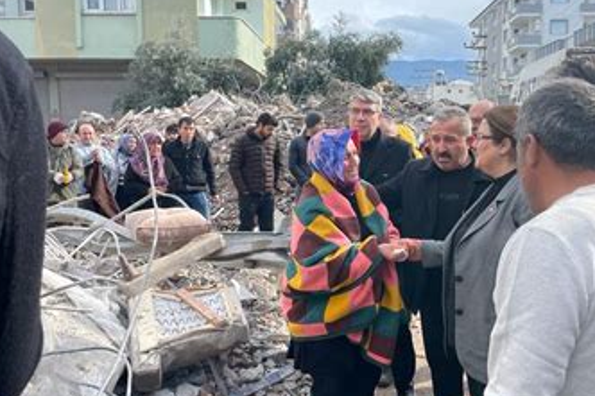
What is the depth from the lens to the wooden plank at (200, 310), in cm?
479.5
